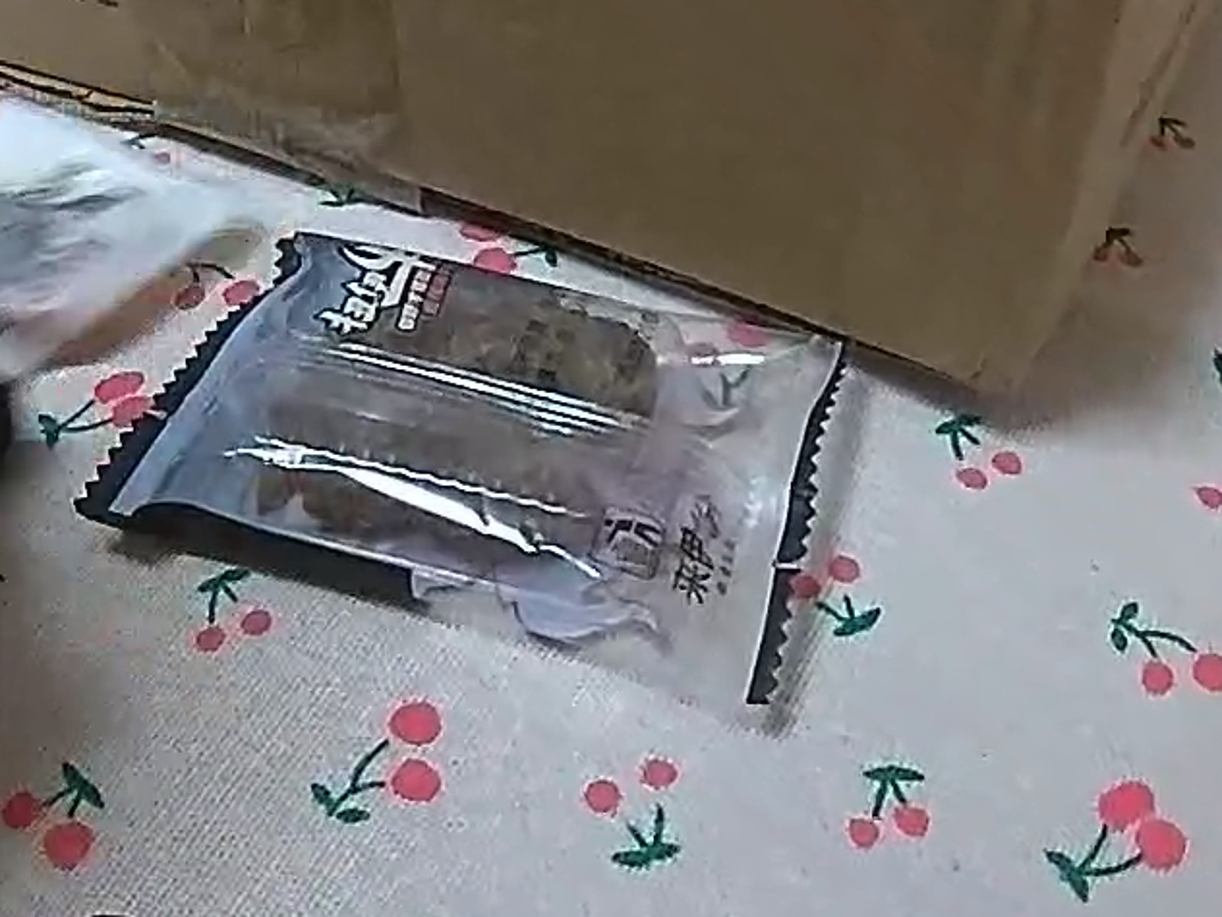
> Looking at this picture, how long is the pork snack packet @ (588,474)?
8.8 centimeters.
